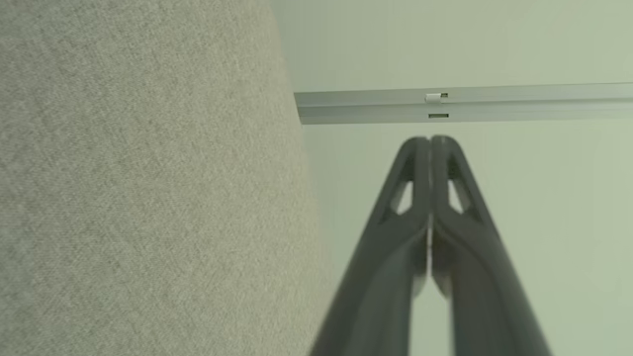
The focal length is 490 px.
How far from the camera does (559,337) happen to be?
105.2 centimetres

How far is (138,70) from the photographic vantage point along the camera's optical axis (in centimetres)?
23.4

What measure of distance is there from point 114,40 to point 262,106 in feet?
0.500

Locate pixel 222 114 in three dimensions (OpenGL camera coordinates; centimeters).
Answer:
(-5.5, 4.0, -30.6)

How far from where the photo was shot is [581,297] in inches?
37.69

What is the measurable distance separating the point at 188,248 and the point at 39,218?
0.094 meters

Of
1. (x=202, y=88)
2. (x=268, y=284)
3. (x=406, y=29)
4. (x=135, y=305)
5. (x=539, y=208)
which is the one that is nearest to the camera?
(x=135, y=305)

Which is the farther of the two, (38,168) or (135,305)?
(135,305)

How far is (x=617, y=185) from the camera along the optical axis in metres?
0.768

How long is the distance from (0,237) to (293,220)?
0.266 m

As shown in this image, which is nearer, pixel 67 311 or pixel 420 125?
pixel 67 311

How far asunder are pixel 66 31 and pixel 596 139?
77.2cm

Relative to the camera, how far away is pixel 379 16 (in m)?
0.698

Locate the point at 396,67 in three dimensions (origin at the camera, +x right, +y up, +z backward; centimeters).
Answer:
(12.7, 17.6, -74.5)

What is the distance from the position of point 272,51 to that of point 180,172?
0.153 m

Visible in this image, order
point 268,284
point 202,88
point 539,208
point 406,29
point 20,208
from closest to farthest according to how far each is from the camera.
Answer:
point 20,208 → point 202,88 → point 268,284 → point 406,29 → point 539,208

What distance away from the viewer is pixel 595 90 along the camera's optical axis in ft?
2.198

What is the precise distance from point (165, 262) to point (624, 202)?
2.687 feet

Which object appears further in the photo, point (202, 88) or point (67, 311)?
point (202, 88)

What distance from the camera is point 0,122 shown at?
17.4 cm

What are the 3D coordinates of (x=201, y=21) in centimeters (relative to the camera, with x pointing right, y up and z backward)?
(-6.4, 9.0, -28.3)

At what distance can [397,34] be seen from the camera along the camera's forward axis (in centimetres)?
70.9

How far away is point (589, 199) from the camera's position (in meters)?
0.803
